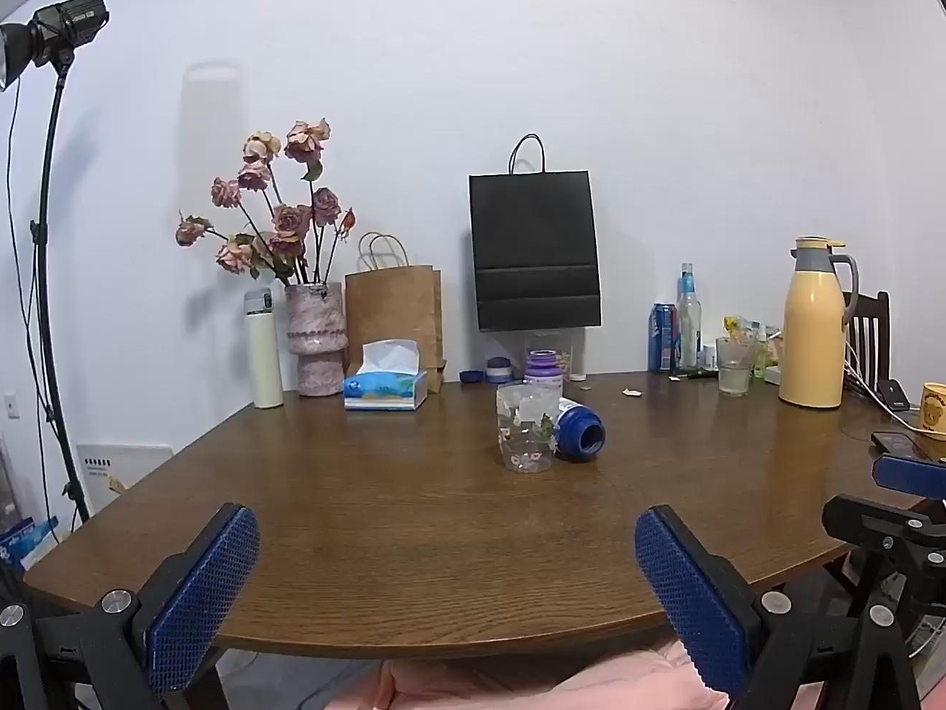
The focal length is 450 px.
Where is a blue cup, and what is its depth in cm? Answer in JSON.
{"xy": [579, 429], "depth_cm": 49.2}
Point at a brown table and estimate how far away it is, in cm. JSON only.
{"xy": [377, 496], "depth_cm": 45.3}
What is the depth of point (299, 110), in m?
0.889
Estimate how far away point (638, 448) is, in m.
0.536
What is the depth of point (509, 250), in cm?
85.3
